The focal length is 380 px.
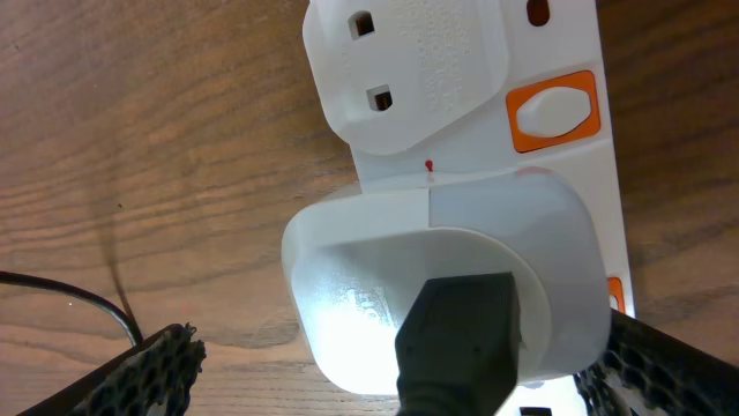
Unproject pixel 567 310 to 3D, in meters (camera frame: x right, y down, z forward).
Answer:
(0.036, 0.019, 0.067)

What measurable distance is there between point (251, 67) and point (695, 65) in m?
0.133

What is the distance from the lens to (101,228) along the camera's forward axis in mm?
183

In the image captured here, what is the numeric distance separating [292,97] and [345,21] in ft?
0.149

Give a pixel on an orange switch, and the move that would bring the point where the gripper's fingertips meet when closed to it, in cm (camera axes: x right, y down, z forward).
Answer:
(554, 112), offset (4.5, -5.7, -0.6)

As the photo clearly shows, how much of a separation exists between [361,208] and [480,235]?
0.98 inches

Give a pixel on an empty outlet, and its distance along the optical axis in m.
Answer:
[397, 69], 0.093 m

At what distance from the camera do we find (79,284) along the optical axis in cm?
20.2

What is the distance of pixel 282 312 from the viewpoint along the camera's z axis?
0.533ft

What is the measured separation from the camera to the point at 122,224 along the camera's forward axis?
0.178 m

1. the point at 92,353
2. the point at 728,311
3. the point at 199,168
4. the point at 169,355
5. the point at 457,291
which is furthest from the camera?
the point at 92,353

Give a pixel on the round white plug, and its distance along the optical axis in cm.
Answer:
(381,277), 7.5 cm

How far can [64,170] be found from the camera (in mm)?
180

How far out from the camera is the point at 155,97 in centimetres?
15.1

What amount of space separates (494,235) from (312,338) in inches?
1.96

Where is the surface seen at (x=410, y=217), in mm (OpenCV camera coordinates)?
(9, 2, 73)

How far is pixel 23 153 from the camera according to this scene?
18.5cm

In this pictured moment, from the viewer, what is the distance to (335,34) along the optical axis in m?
0.095

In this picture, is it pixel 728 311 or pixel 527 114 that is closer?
pixel 527 114

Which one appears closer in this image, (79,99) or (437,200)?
(437,200)
